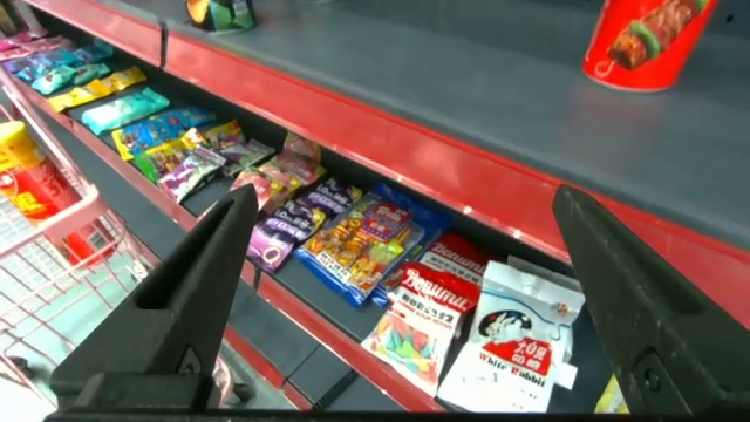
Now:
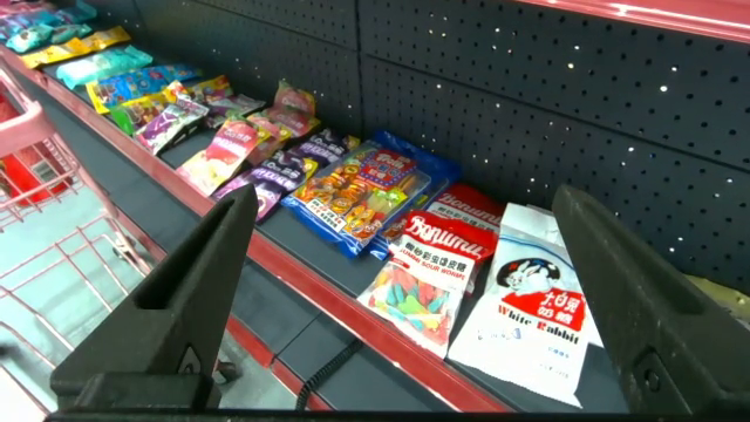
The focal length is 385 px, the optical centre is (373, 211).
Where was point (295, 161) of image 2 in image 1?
[305, 210]
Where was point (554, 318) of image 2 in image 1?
[525, 364]
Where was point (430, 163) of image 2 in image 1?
[424, 215]
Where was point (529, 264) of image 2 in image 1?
[506, 315]
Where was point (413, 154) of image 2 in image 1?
[409, 206]
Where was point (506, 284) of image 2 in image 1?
[486, 334]
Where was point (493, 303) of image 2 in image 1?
[475, 350]
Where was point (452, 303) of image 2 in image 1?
[441, 349]
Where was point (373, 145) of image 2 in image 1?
[373, 198]
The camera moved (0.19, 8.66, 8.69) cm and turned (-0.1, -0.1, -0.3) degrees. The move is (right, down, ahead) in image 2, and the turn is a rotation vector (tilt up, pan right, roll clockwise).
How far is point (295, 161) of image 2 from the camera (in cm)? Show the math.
In image 1: (305, 210)
Lens distortion: small
Corrected for the turn = (305, 210) rotated by (0.1, 0.1, 0.3) degrees = (306, 209)
Parallax in y = 209 − 161 = 48 px
Pixels from centre = 209 − 211 = -2 px
Depth = (focal length × move down − pixels from centre × move ahead) ÷ parallax = (385 × 8.66 − (-2) × 8.69) ÷ 48 = (3334.1 − (-17.38)) ÷ 48 = 3351.48 ÷ 48 = 69.8 cm
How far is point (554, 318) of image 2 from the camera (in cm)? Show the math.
In image 1: (525, 364)
Lens distortion: small
Corrected for the turn = (525, 364) rotated by (0.1, 0.1, 0.3) degrees = (525, 364)
Parallax in y = 364 − 318 = 46 px
Pixels from centre = 364 − 211 = 153 px
Depth = (focal length × move down − pixels from centre × move ahead) ÷ parallax = (385 × 8.66 − 153 × 8.69) ÷ 46 = (3334.1 − 1329.57) ÷ 46 = 2004.53 ÷ 46 = 43.6 cm
